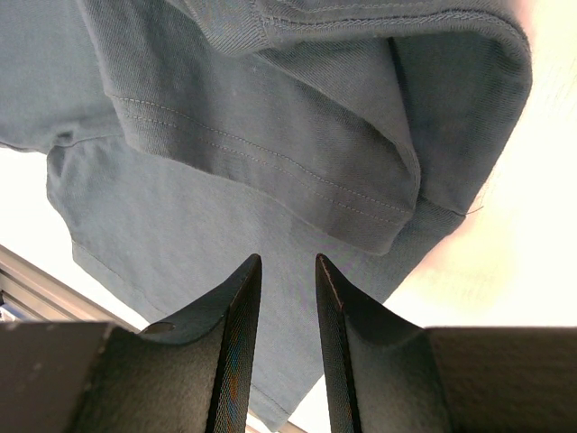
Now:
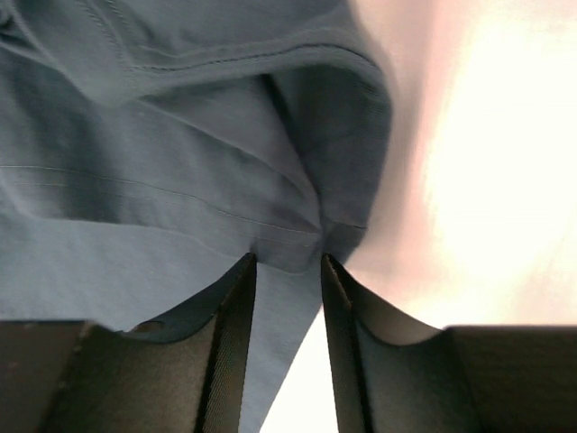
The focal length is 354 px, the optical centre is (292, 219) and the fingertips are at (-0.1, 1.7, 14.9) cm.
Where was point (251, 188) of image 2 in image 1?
[352, 157]
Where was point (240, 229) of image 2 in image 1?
[330, 197]
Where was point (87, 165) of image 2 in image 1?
[193, 111]
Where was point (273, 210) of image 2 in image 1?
[370, 182]
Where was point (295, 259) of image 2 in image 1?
[381, 236]
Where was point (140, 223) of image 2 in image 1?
[229, 176]
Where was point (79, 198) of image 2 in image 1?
[183, 141]
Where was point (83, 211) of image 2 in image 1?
[184, 154]
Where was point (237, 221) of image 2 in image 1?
[330, 188]
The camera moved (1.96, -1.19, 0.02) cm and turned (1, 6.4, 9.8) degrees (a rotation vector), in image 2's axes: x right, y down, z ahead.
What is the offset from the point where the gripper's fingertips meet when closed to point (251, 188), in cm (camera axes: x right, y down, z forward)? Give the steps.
Same point in image 1: (352, 157)
Lens distortion: small
With the camera's turn undone = (352, 157) rotated by (-1, -6.4, -9.8) degrees = (301, 158)
Disparity in x = 301 - 251 = 50 px
Pixels from centre = 301 - 292 = 9 px
Depth = (focal length · move right - pixels from centre · move ahead) / disparity = (354 · 1.96 - 9 · 0.02) / 50 = (693.84 - 0.18) / 50 = 693.66 / 50 = 13.9 cm
Right of the camera = (x - centre x) · depth / focal length = (251 - 292) · 13.9 / 354 = -1.6 cm
Down from the camera = (y - centre y) · depth / focal length = (188 - 219) · 13.9 / 354 = -1.2 cm
Offset = (right, down, depth) - fingertips = (-1.6, -1.2, 13.9) - (-0.1, 1.7, 14.9) = (-1.5, -2.9, -1.0) cm
Between the fingers? no
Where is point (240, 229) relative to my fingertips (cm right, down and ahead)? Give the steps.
Same point in image 1: (330, 197)
Lens distortion: small
With the camera's turn undone = (330, 197) rotated by (-1, -6.4, -9.8) degrees = (287, 201)
Disparity in x = 287 - 240 = 47 px
Pixels from centre = 287 - 292 = -5 px
Depth = (focal length · move right - pixels from centre · move ahead) / disparity = (354 · 1.96 - (-5) · 0.02) / 47 = (693.84 - (-0.1)) / 47 = 693.94 / 47 = 14.8 cm
Right of the camera = (x - centre x) · depth / focal length = (240 - 292) · 14.8 / 354 = -2.2 cm
Down from the camera = (y - centre y) · depth / focal length = (229 - 219) · 14.8 / 354 = 0.4 cm
Offset = (right, down, depth) - fingertips = (-2.2, 0.4, 14.8) - (-0.1, 1.7, 14.9) = (-2.1, -1.3, -0.1) cm
Between the fingers? maybe
